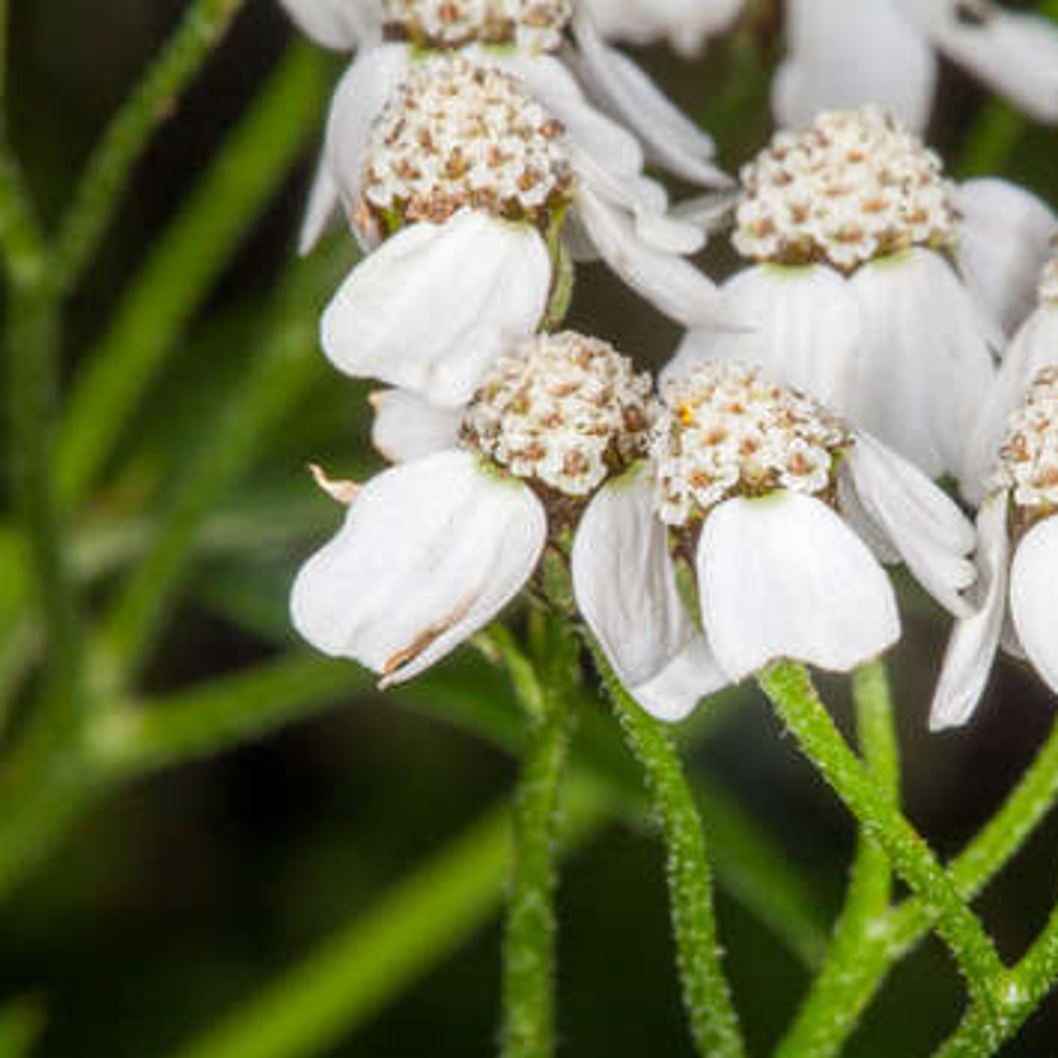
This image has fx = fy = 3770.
Can you tell how far the creamy disc floret at pixel (844, 195) is from the camera?
7.9 cm
Is the green stem at pixel (186, 266) nearer the camera than the curled white petal at pixel (418, 564), or is it the reverse?
the curled white petal
What is the Euclidean distance between the green stem at pixel (186, 266) and the creamy disc floret at pixel (844, 195)?
2.6 cm
